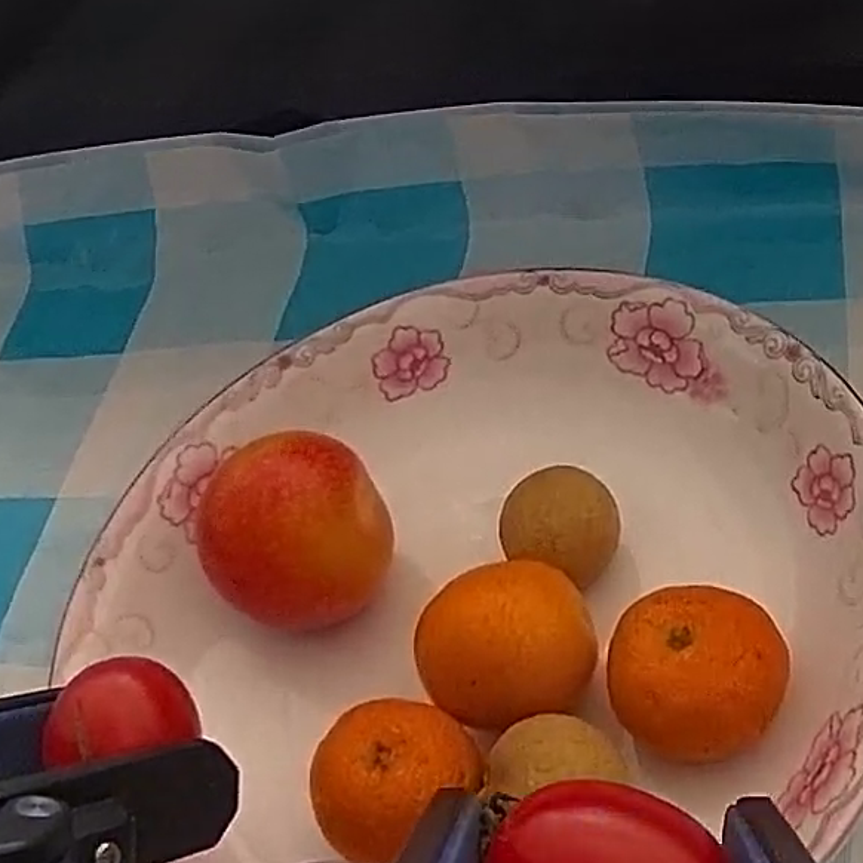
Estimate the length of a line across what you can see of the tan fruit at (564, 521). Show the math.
Real span ≈ 2.4 cm
Edges: (507, 498), (617, 543)
Span in pixels = √((617 − 507)² + (543 − 498)²) = 119 px
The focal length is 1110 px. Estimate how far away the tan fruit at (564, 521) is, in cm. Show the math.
Depth = focal length × real span ÷ span in pixels = 1110 × 2.4 ÷ 119 = 22.4 cm
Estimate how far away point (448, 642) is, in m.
0.207
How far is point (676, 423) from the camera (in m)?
0.249
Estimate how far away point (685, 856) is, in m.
0.128
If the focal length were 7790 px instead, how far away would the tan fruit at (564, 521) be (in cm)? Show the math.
Depth = focal length × real span ÷ span in pixels = 7790 × 2.4 ÷ 119 = 157.1 cm
